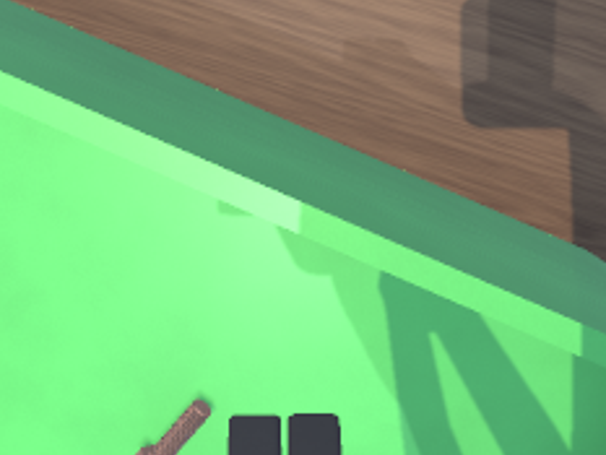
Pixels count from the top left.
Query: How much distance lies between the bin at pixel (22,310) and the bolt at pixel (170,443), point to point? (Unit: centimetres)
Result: 7 centimeters
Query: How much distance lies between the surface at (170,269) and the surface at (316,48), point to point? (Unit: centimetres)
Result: 9 centimeters
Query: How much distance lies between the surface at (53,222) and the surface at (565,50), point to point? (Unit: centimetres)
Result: 18 centimeters
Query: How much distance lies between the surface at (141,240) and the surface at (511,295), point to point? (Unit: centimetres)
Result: 14 centimeters
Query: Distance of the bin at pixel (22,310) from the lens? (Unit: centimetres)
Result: 29 centimeters
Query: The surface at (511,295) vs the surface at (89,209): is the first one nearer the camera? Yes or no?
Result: yes
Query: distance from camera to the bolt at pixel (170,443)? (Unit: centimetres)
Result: 29 centimeters
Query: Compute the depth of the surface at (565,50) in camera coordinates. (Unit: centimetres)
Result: 25 centimeters
